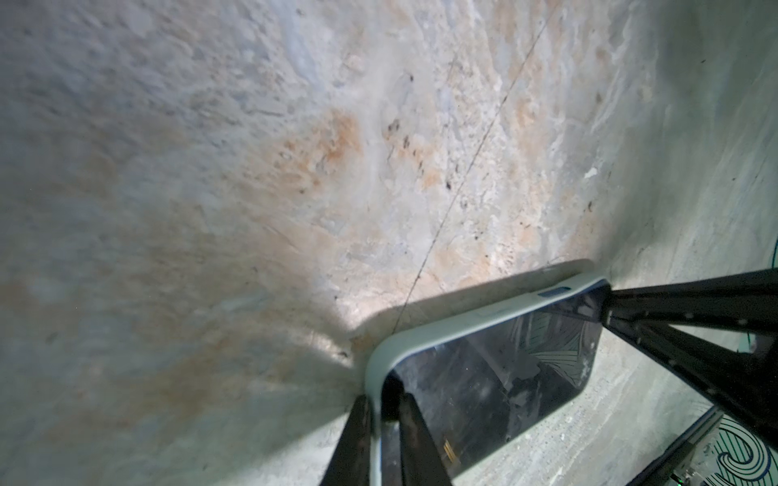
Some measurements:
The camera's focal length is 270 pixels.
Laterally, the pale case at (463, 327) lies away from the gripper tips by 3.1 centimetres to the right.
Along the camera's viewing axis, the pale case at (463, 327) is 10.3 centimetres out.
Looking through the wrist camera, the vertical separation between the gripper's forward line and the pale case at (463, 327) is 1.7 centimetres up.
